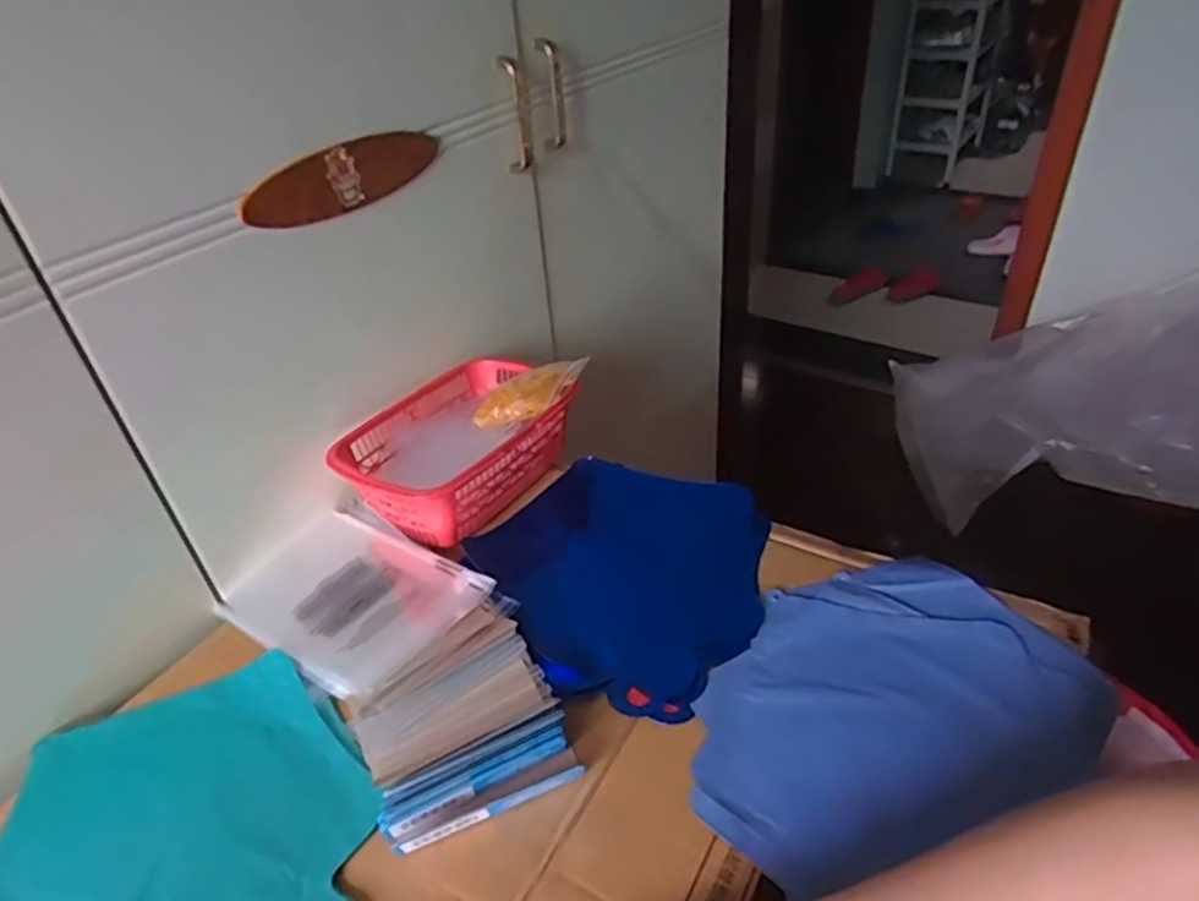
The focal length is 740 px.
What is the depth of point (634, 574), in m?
0.578
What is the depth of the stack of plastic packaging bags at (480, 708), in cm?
49.1
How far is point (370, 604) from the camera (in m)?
0.573
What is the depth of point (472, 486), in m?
0.646
